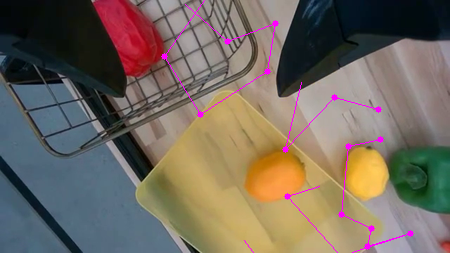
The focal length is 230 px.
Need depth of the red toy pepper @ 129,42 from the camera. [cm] around 24cm
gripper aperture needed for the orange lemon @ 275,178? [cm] around 6cm
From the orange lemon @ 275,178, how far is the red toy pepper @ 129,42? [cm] around 22cm
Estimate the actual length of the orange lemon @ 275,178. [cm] around 8cm
